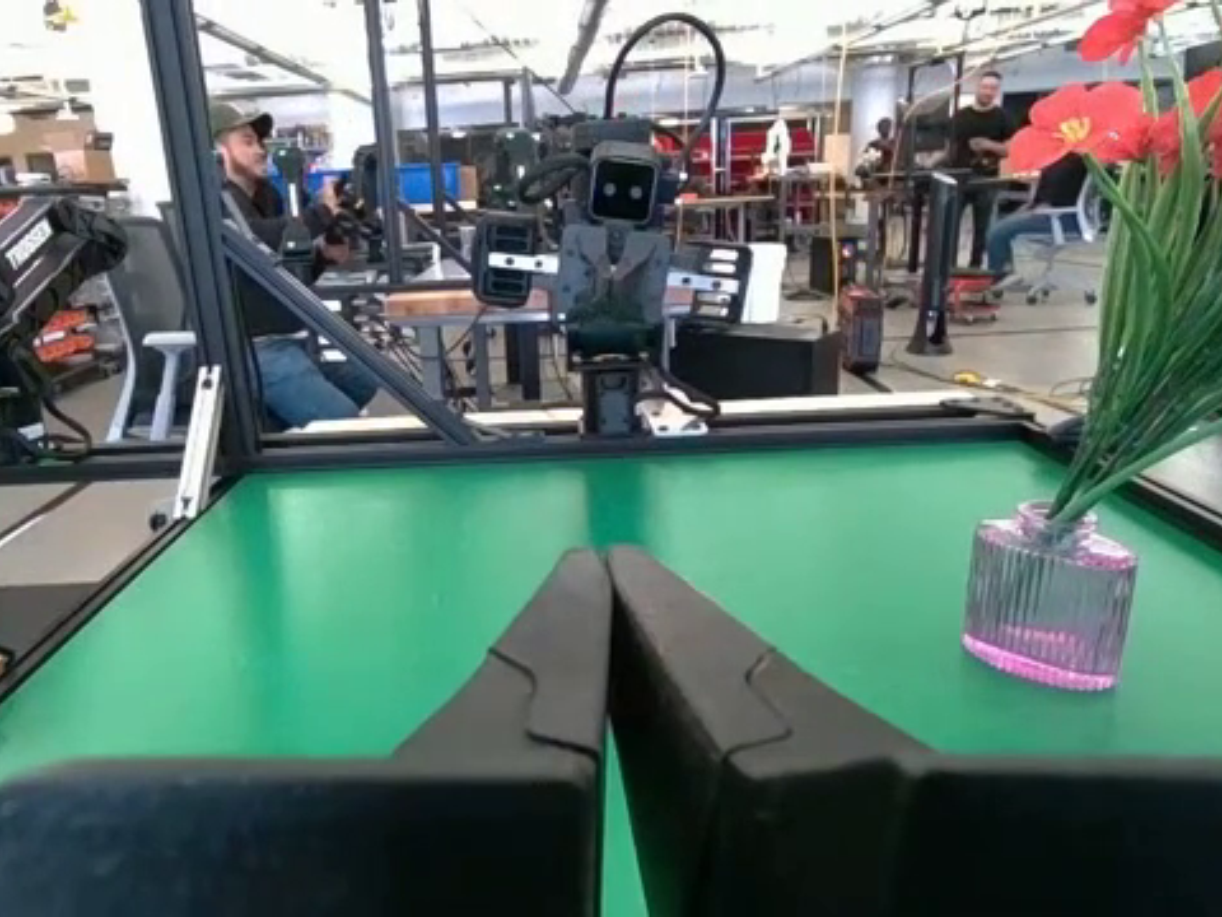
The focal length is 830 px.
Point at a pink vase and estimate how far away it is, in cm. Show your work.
Pixel: (1052, 571)
Edges: (1033, 678), (1062, 522)
Span in the image = √((1062 − 1033)² + (678 − 522)²) = 159 px
True span ≈ 7.8 cm
Distance = focal length × true span / span in the image = 830 × 7.8 / 159 = 40.7 cm
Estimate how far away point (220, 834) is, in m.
0.034
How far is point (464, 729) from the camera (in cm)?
6.1
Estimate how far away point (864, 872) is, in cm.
4.2
